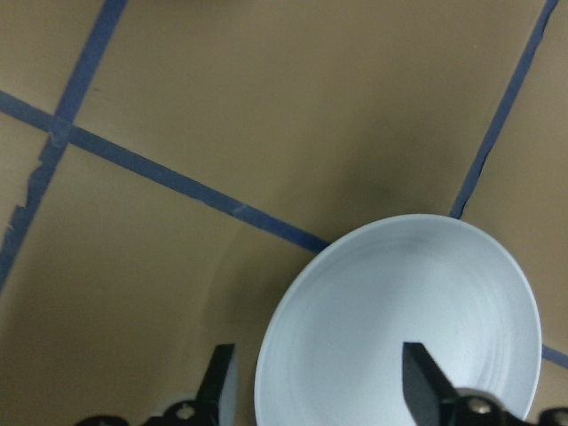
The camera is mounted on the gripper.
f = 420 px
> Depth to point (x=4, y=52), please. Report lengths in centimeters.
21.7 cm
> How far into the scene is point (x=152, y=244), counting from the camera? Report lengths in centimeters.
25.0 cm
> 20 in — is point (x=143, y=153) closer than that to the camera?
Yes
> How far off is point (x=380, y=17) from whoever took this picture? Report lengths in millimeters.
264 mm
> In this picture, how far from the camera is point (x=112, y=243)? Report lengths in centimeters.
24.4 cm
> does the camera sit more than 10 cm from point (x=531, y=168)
Yes
